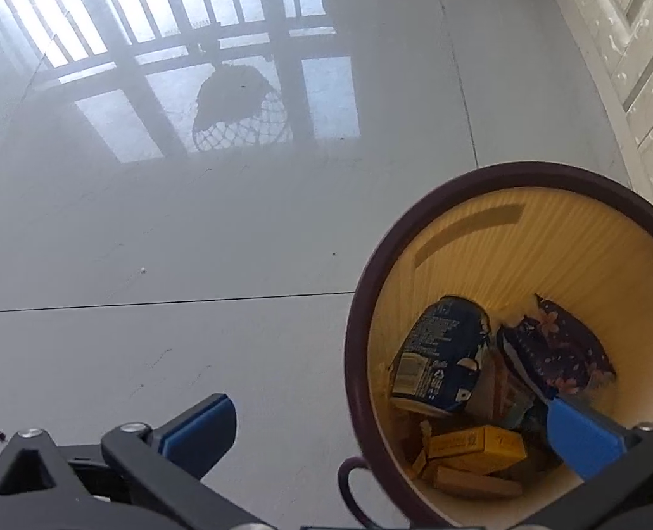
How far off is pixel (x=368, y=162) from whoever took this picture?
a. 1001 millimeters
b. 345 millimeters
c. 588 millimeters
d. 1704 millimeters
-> c
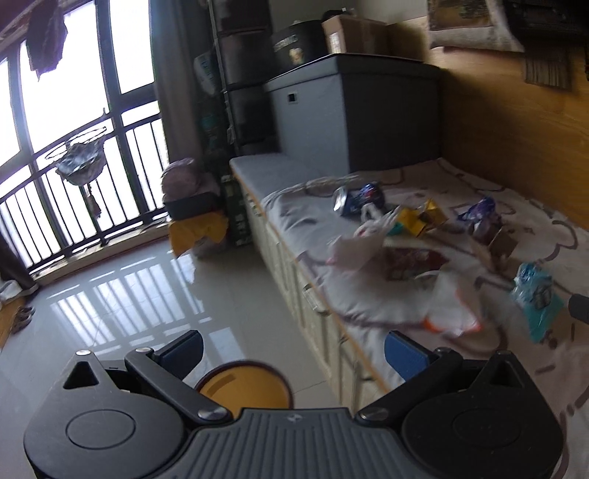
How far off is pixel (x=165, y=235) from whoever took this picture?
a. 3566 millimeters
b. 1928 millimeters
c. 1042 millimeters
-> b
